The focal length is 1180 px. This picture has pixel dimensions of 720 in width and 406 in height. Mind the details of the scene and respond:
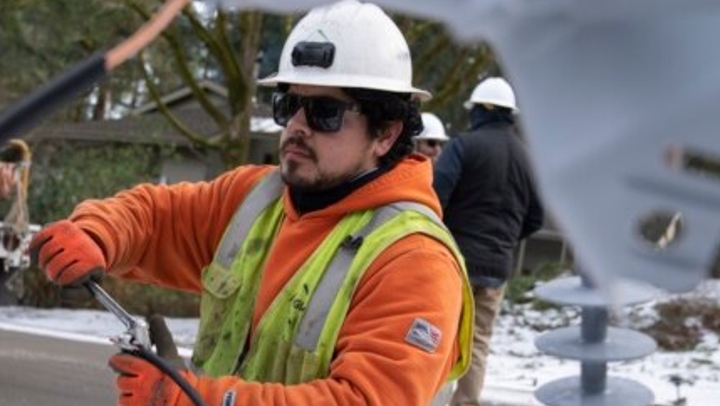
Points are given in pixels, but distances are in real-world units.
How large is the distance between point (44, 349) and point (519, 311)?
682 centimetres

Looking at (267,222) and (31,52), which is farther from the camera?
(31,52)

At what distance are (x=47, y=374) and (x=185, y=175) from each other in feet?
62.9

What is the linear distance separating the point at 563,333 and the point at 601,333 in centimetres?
7

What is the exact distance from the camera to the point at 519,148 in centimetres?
675

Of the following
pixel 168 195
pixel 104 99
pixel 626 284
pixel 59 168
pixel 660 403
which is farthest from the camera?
pixel 104 99

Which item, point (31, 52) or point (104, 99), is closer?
point (31, 52)

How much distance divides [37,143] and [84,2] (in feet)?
10.6

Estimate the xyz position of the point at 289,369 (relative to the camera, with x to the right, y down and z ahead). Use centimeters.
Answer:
(-15, 36, 255)

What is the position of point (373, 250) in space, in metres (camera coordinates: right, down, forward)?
(0.03, 0.10, 2.53)

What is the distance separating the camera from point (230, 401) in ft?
7.67

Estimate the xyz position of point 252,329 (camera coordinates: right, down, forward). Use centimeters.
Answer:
(-24, 29, 267)

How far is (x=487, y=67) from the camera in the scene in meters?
16.3

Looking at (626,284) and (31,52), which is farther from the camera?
(31,52)

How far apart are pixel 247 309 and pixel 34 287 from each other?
12.1 m

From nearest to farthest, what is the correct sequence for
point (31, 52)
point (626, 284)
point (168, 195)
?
point (626, 284) → point (168, 195) → point (31, 52)

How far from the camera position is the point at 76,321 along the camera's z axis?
1294cm

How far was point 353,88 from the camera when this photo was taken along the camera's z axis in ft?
9.03

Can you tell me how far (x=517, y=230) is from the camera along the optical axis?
22.5 ft

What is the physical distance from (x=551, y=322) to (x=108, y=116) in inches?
798

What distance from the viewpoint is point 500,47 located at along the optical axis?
905 millimetres

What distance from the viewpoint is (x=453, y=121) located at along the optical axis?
19.6 meters

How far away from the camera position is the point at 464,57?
1530 cm
